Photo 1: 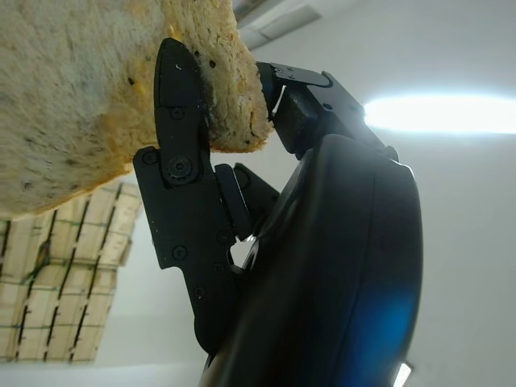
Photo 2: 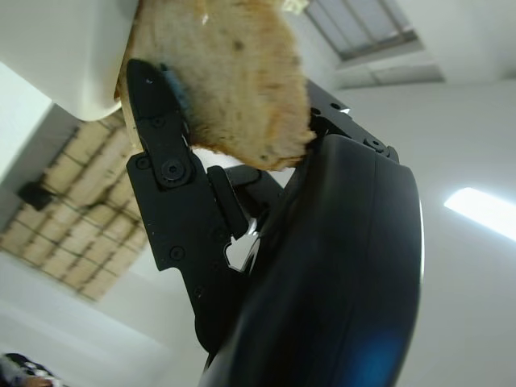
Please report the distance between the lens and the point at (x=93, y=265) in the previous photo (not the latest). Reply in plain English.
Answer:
Maybe 3.17 m.
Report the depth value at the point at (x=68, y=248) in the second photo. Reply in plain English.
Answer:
Roughly 3.17 m from the viewpoint.
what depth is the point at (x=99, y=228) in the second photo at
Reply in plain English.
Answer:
It's 3.08 m away.
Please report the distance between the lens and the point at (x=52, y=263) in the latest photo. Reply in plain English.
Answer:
Roughly 3.24 m from the viewpoint.
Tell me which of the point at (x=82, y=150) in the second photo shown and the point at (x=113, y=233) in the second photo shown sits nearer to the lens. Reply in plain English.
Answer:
Pretty sure it's the point at (x=82, y=150) in the second photo shown.
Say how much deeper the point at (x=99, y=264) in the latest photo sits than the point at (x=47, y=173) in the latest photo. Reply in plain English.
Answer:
0.60 m behind.
